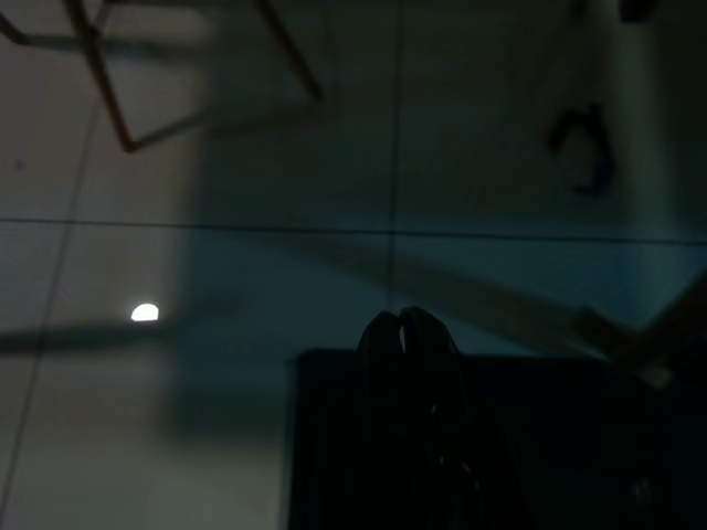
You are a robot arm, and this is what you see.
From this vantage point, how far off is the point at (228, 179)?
80.8 cm.

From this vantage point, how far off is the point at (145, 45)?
88.0 cm.

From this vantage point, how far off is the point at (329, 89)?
84.6 cm.

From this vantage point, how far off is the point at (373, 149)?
81.3 cm.

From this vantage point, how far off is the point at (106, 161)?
82.2 cm.

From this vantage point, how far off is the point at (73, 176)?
81.6 cm.

